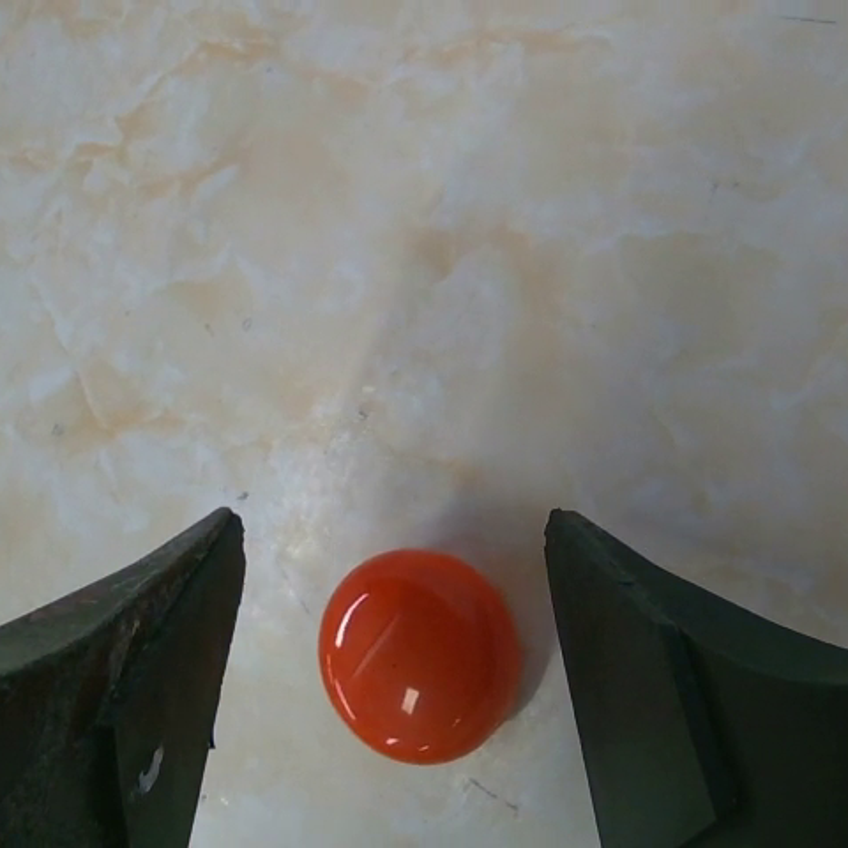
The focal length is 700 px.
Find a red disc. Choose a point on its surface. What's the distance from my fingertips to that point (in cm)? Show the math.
Where the fingertips would meet: pixel (401, 523), depth ≈ 14.9 cm
Red disc: pixel (421, 652), depth ≈ 15.2 cm
Forward = object depth − fingertip depth = 15.2 − 14.9 = 0.3 cm
Right of the fingertips ≈ 0.4 cm
Down from the fingertips ≈ 2.9 cm
Total distance = √(forward² + right² + down²) = √(0.3² + 0.4² + 2.9²) = 2.9 cm
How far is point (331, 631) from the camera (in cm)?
16.5
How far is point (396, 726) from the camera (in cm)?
15.5
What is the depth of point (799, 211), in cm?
14.3
